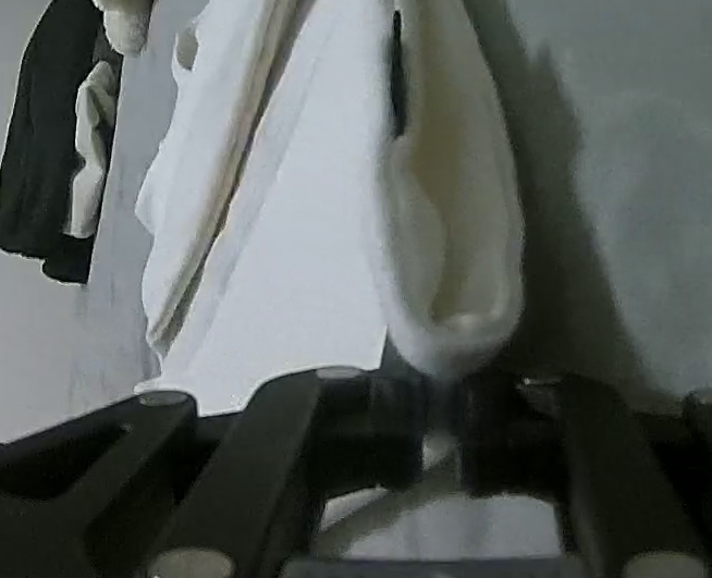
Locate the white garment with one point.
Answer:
[380,31]

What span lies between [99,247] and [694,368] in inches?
41.83

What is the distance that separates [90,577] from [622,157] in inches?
4.23

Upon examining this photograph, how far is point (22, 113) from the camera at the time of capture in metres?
1.148

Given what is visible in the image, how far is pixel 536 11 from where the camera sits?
15.6 cm

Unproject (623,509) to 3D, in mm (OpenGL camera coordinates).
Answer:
(23, -21, -69)

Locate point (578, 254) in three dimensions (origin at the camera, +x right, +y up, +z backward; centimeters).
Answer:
(3.9, 0.6, -14.1)

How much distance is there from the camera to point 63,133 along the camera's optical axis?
3.682 feet

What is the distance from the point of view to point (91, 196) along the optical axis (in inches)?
44.30

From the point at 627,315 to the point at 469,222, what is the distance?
0.030 meters

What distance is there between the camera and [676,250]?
0.119 meters

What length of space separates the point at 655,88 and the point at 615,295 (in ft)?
0.116

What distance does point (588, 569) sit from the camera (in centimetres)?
6.1

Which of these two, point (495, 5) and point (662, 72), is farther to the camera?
point (495, 5)

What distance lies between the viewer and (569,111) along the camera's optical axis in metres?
0.144

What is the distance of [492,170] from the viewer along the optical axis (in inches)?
5.41

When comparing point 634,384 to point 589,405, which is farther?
point 634,384

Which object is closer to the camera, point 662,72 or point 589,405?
point 589,405
